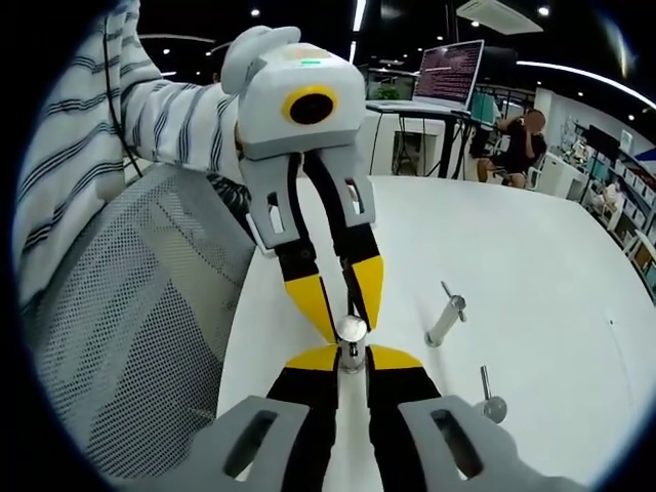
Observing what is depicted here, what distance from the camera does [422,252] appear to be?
0.900 ft

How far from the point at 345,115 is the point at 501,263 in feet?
0.951

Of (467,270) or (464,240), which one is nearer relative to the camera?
(467,270)

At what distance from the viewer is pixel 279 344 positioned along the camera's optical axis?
0.182m

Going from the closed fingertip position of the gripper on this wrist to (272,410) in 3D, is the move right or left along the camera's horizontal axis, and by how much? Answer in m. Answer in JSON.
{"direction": "left", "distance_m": 0.025}

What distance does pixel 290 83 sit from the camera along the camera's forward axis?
75 millimetres

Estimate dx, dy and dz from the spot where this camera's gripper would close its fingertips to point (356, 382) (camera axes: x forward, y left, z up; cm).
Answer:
(3.0, -0.7, -4.7)

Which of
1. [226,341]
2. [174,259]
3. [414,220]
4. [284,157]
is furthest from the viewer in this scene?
[414,220]

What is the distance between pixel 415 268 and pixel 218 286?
0.238 metres

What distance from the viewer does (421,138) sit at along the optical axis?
6.252 ft

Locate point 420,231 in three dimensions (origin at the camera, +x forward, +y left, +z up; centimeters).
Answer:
(31.0, -11.7, 2.9)

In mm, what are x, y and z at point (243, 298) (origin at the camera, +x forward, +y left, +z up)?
(221, 111, -54)

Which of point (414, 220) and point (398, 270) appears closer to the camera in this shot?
point (398, 270)

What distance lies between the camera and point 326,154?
0.442 ft

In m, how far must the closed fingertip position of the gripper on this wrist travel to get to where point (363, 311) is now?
0.026

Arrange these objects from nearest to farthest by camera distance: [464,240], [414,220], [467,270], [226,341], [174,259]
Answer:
1. [174,259]
2. [226,341]
3. [467,270]
4. [464,240]
5. [414,220]

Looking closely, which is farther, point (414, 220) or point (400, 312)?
point (414, 220)

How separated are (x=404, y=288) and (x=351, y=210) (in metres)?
0.132

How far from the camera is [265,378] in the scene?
155 millimetres

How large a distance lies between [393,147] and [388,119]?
258 millimetres

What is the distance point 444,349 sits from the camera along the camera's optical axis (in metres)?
0.173

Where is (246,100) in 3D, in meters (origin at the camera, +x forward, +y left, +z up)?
(0.082, 0.048, 0.075)

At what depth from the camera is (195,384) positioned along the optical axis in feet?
0.482

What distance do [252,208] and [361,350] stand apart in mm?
115

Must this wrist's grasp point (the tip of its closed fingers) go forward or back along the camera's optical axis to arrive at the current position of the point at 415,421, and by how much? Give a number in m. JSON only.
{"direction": "back", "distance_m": 0.080}

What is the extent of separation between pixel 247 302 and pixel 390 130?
185.2cm

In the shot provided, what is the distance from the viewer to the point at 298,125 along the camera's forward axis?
10.1 cm
